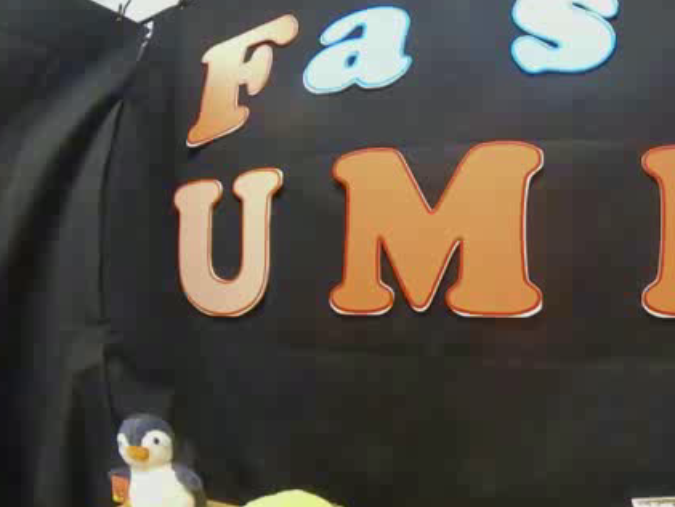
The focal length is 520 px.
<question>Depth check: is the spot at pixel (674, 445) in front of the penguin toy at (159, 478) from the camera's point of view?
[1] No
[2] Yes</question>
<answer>[2]</answer>
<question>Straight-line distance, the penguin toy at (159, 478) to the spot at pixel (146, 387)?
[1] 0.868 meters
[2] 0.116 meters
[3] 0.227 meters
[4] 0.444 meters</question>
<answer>[4]</answer>
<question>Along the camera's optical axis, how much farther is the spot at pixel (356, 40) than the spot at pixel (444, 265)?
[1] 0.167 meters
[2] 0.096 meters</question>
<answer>[1]</answer>
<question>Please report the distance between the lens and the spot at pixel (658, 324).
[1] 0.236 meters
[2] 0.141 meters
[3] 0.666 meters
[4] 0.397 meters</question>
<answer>[3]</answer>
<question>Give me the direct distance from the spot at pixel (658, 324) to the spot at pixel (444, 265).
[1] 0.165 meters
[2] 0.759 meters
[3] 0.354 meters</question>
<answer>[3]</answer>
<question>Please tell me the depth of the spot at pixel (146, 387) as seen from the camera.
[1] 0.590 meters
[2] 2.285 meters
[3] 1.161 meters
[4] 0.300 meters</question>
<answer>[3]</answer>
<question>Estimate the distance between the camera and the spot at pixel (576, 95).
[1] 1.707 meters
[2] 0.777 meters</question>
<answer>[2]</answer>
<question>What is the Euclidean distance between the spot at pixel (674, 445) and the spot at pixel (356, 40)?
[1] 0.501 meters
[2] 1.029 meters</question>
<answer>[2]</answer>
